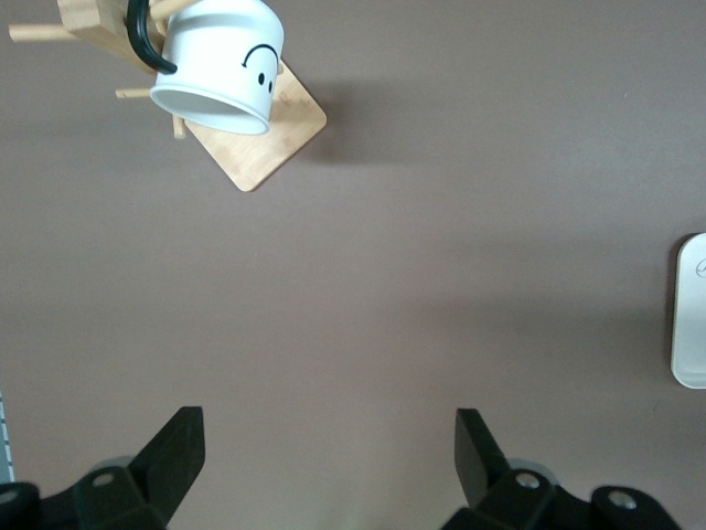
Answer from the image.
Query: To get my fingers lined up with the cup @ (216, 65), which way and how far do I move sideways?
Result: Roughly 0.091 m left for the cup @ (216, 65).
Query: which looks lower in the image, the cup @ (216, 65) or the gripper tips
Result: The gripper tips are lower in the image.
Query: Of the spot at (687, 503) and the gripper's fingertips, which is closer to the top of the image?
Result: The gripper's fingertips are nearer the top of the image than the spot at (687, 503).
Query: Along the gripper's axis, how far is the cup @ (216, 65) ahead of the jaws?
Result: 0.160 m in the pointing direction.
